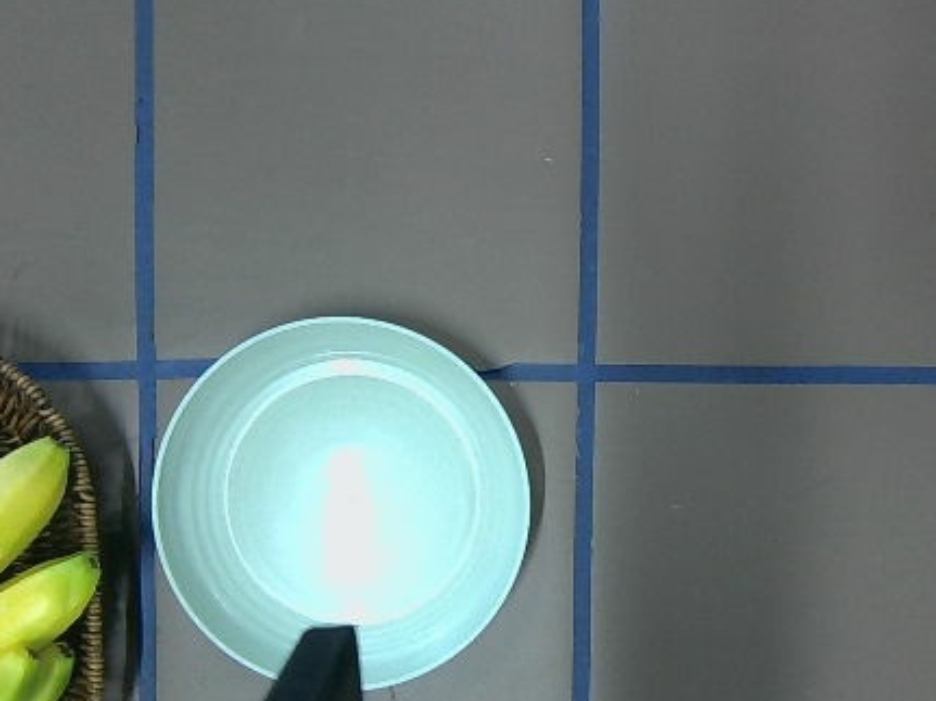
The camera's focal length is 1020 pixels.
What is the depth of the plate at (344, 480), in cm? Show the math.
True size ≈ 19.3 cm
Opposite edges: (153, 502), (528, 502)
Size in the image = 528 − 153 = 375 px
Depth = focal length × true size ÷ size in the image = 1020 × 19.3 ÷ 375 = 52.5 cm
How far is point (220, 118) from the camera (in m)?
0.537
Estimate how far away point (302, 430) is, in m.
0.543
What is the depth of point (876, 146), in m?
0.544
